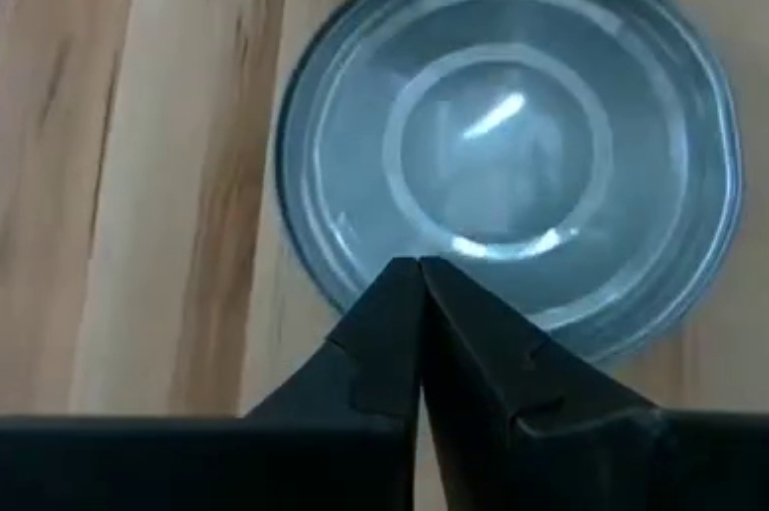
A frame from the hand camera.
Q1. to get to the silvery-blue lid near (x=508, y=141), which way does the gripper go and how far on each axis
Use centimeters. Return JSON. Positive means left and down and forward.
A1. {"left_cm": -1.8, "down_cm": -2.0, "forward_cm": 2.2}

